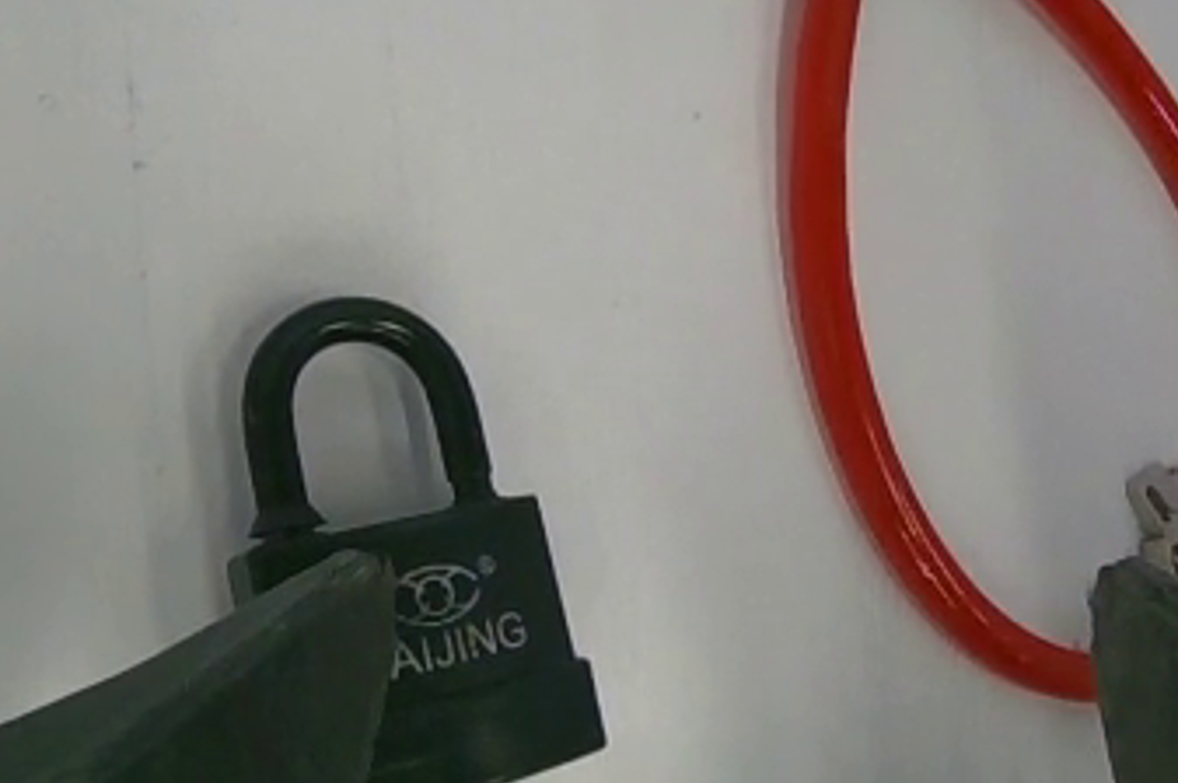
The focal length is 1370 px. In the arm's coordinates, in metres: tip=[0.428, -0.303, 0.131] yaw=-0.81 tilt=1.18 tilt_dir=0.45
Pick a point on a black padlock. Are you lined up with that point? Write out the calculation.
Black padlock: pixel (494, 704)
Spot straight below the gripper: (350, 627)
Error right in the picture ≈ 0.015 m
Error up in the picture ≈ -0.013 m
Picture right, in the arm's axes = (cos(yaw), sin(yaw)) = (cos(-0.81), sin(-0.81)) = (0.689, -0.724)
Picture up, in the arm's axes = (-sin(yaw), cos(yaw)) = (0.724, 0.689)
Move = error right · picture right + error up · picture up = 0.015 · (0.689, -0.724) + (-0.013) · (0.724, 0.689) = (0.001, -0.020) m
Target = tip + move = (0.428, -0.303) + (0.001, -0.020) = (0.429, -0.323) m
Distance to move = √(0.001² + (-0.020)²) = 0.02002 m
Lined up (within 0.02 m)? 0.02002 ≥ 0.02, so no
